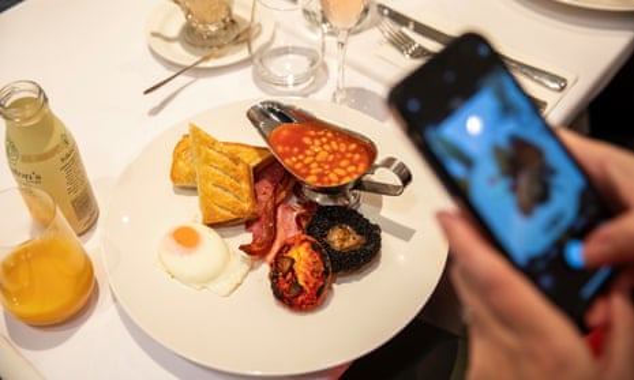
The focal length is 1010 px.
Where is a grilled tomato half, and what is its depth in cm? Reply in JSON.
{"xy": [300, 273], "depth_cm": 88.9}
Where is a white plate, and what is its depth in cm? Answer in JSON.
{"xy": [252, 304], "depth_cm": 90.1}
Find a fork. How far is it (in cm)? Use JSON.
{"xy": [402, 41], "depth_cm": 115.0}
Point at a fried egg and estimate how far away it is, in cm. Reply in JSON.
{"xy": [202, 259], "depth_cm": 92.1}
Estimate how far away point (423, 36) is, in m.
1.16
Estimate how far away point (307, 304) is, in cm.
88.6
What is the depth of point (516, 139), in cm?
73.6
